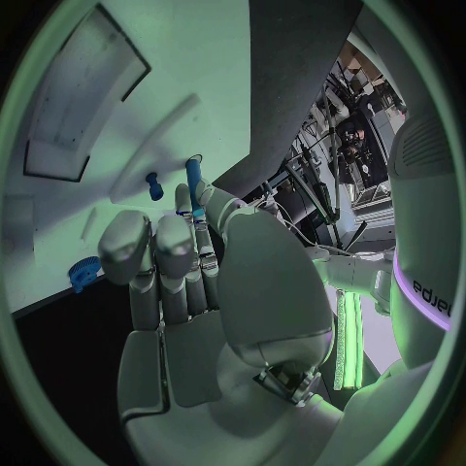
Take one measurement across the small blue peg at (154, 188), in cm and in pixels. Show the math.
Actual size ≈ 2.6 cm
Endpoints: (149, 173), (159, 200)
Size in pixels = √((159 - 149)² + (200 - 173)²) = 29 px
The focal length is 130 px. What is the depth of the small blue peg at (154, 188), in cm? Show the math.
Depth = focal length × actual size / size in pixels = 130 × 2.6 / 29 = 11.7 cm
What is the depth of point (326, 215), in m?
0.549
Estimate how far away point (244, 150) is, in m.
0.214
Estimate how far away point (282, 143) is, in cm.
28.0
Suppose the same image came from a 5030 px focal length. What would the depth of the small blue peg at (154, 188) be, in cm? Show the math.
Depth = focal length × actual size / size in pixels = 5030 × 2.6 / 29 = 451.0 cm
